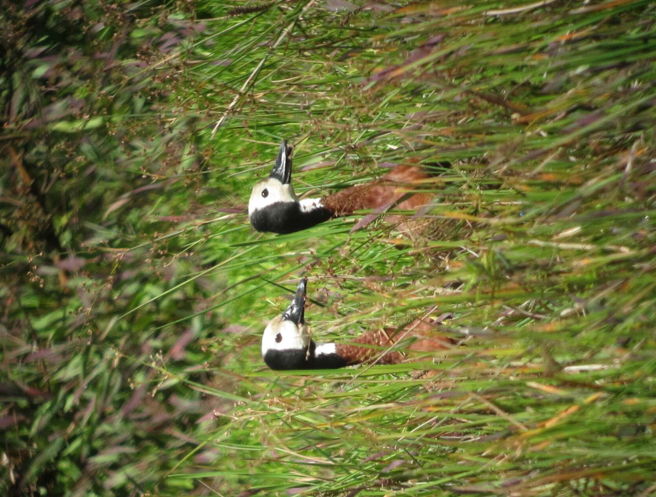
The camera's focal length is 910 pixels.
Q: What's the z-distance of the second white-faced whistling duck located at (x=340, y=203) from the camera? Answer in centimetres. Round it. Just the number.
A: 94
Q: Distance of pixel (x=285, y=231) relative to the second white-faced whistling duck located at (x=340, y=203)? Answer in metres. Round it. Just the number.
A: 0.07
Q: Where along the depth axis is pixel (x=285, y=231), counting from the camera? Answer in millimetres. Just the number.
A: 963
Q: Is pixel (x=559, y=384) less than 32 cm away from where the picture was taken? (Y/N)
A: N
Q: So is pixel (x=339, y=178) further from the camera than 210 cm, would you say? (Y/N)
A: N
